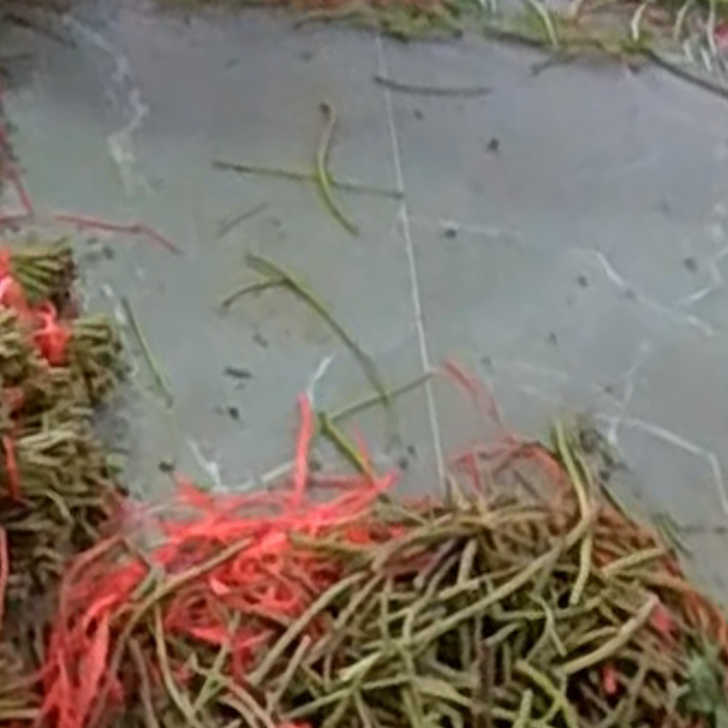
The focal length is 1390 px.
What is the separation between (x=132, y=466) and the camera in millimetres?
1047

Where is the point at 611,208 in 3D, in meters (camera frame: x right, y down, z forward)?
(0.237, -0.150, 1.359)

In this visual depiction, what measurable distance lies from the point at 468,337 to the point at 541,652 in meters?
0.358

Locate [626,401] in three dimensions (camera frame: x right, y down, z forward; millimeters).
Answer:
(218, 31, 1181)

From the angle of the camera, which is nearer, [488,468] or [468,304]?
[488,468]

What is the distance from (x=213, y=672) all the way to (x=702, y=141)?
0.879 m

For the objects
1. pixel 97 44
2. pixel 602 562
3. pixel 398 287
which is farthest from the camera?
pixel 97 44

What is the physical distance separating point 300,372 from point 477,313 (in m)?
0.196

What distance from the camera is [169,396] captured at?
3.611 feet

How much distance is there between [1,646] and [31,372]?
21.1 cm

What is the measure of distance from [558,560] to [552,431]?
0.163 m

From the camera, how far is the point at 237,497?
1028 mm

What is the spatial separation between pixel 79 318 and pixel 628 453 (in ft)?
1.494

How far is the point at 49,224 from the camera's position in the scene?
1.208 meters

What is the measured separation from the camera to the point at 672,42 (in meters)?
1.656

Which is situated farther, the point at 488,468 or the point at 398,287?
the point at 398,287

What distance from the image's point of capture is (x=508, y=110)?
1.476m

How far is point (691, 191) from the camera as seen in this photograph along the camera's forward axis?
1.424m

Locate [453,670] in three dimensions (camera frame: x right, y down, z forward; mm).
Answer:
(57, 198, 913)

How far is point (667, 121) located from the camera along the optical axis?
1533mm

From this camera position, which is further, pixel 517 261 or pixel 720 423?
pixel 517 261

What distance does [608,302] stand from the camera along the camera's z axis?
1278mm

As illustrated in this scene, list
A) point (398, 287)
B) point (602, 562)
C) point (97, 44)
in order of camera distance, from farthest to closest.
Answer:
1. point (97, 44)
2. point (398, 287)
3. point (602, 562)
